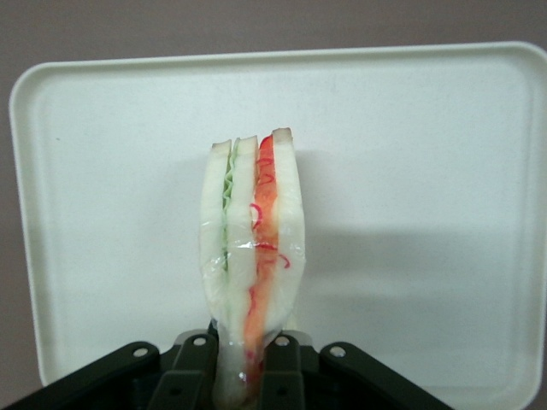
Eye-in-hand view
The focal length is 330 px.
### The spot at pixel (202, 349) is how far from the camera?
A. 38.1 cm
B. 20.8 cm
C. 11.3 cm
C.

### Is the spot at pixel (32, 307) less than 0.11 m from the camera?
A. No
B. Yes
A.

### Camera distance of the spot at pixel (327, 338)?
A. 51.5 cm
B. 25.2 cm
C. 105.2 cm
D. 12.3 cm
B.

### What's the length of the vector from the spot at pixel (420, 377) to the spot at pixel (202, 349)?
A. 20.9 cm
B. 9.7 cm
A.

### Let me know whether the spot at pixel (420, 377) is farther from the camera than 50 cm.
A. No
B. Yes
A.

